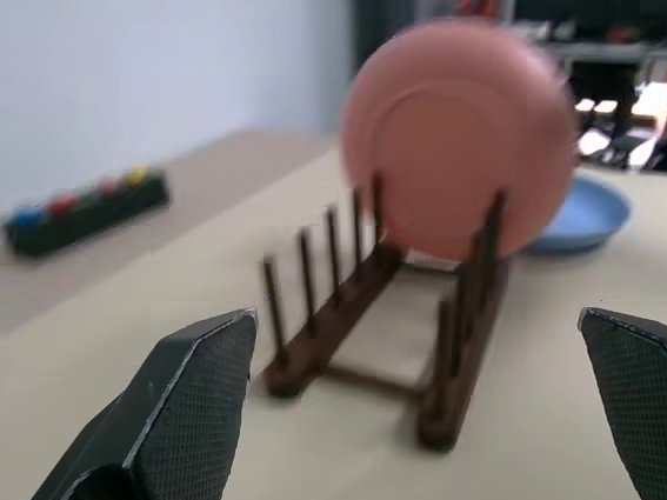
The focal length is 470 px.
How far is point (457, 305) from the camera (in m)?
0.267
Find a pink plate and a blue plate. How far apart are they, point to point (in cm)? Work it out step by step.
Pink plate: pixel (459, 112), depth ≈ 31.2 cm
Blue plate: pixel (594, 212), depth ≈ 49.7 cm
Gap in the image plane ≈ 18.2 cm
Depth gap = 49.7 − 31.2 = 18.5 cm
Total distance = √(gap in the image plane² + depth gap²) = √(18.2² + 18.5²) = 26.0 cm
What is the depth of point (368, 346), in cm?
32.2
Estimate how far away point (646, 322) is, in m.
0.084
